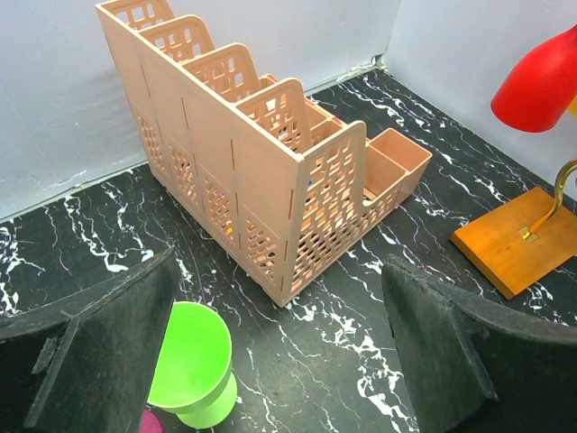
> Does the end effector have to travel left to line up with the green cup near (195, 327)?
Yes
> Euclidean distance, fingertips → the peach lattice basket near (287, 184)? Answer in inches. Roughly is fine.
About 6 inches
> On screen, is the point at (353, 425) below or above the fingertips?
Below
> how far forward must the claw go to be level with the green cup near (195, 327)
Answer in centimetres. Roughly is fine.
About 4 centimetres
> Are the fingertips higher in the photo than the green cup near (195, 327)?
Yes
